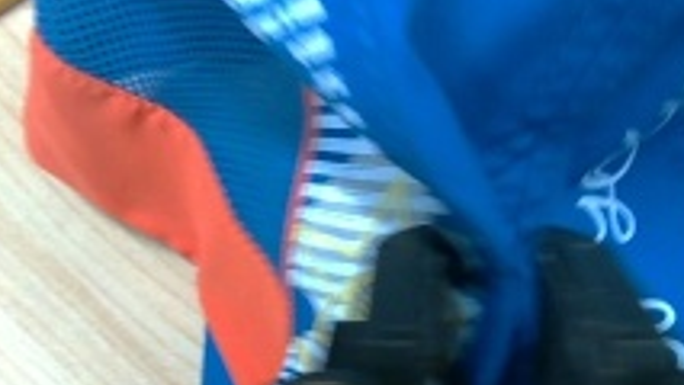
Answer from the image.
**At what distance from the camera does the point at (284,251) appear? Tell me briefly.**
Depth: 117 millimetres.

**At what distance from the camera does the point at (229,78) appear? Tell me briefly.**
Depth: 126 millimetres.

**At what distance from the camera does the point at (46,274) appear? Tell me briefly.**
Depth: 190 millimetres.

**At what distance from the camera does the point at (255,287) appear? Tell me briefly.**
Depth: 127 millimetres.

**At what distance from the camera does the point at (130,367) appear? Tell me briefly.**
Depth: 182 millimetres.

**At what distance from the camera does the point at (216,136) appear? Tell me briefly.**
Depth: 131 millimetres.

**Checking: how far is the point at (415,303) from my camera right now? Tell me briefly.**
Maybe 82 millimetres.

